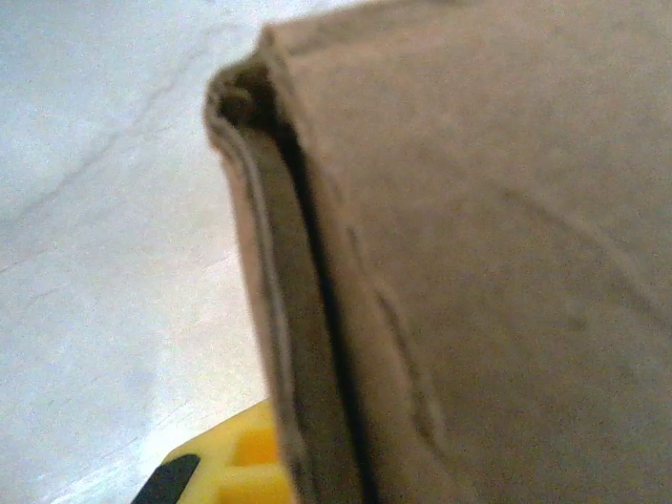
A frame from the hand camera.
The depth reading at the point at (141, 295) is 18 cm.
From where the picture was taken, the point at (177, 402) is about 19 cm away.
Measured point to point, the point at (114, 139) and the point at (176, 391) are 12 cm apart.
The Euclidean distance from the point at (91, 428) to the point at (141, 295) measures 6 cm.
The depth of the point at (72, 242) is 16 cm.
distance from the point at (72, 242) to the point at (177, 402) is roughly 9 cm
